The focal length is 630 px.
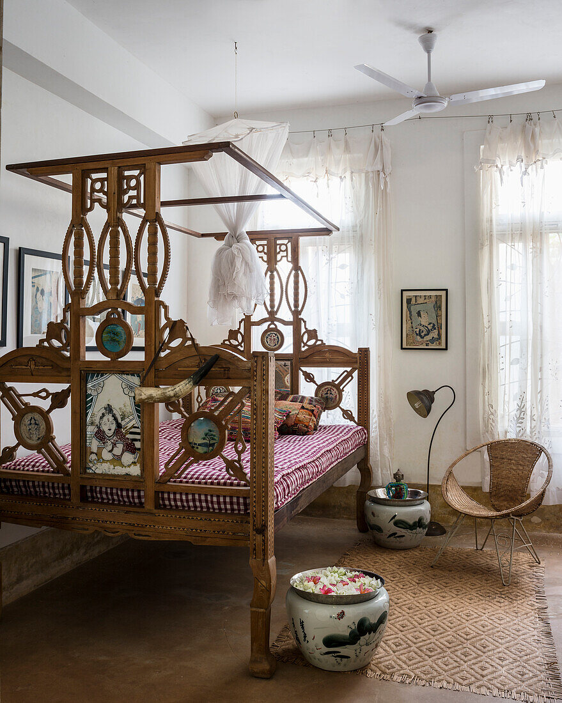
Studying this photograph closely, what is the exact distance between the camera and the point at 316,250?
5785mm

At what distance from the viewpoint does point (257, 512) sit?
9.37 ft

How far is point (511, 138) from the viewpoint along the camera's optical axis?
5.31 m

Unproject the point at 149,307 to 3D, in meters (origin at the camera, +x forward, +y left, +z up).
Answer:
(3.08, 0.65, 0.22)

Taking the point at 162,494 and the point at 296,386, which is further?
the point at 296,386

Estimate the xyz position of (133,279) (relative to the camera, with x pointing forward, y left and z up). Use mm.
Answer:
(5105, 1203, 586)

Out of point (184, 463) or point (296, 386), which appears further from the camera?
point (296, 386)

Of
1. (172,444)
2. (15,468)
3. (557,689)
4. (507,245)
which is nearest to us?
(557,689)

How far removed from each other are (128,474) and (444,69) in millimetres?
4084

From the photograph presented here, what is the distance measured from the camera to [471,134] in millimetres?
5480

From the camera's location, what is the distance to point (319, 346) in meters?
5.54

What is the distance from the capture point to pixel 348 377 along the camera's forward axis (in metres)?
5.43

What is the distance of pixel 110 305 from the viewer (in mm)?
3086

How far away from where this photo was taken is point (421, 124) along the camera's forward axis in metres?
5.60

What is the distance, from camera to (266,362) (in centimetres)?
288

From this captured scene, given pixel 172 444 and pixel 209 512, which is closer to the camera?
pixel 209 512

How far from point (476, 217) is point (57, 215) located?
11.3 feet

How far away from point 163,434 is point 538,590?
271cm

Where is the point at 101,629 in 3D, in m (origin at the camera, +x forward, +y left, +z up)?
(3.31, 0.95, -1.47)

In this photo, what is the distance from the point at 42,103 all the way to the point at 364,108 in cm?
293

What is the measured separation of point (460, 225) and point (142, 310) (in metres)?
3.47

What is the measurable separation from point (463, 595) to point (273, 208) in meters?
3.73

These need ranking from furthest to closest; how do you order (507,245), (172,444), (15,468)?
(507,245) > (172,444) > (15,468)
